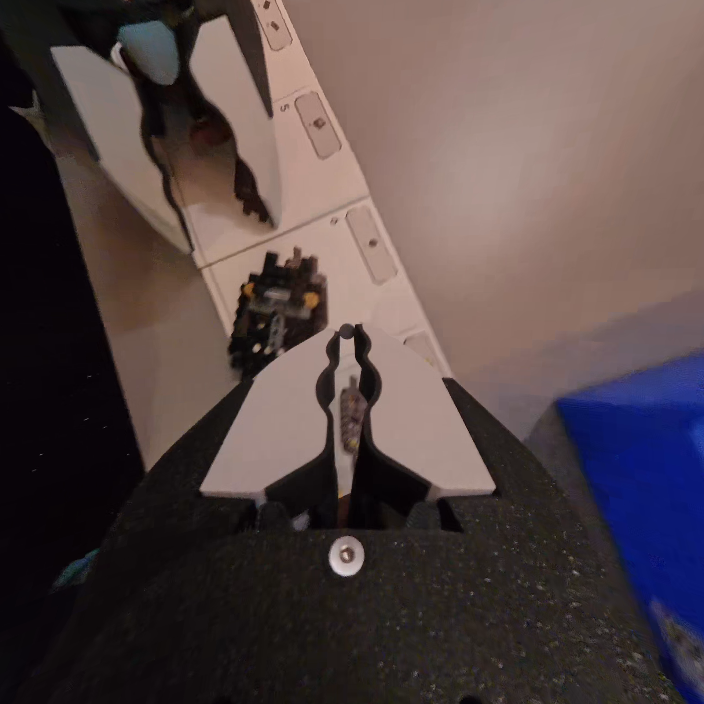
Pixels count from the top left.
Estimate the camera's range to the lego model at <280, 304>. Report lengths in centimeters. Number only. 19.4
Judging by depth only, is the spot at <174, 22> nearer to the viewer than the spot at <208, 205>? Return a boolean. True
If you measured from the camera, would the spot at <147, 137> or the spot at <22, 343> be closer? spot at <147, 137>
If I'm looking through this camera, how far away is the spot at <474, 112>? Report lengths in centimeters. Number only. 20.4
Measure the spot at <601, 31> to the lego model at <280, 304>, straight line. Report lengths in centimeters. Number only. 28.8
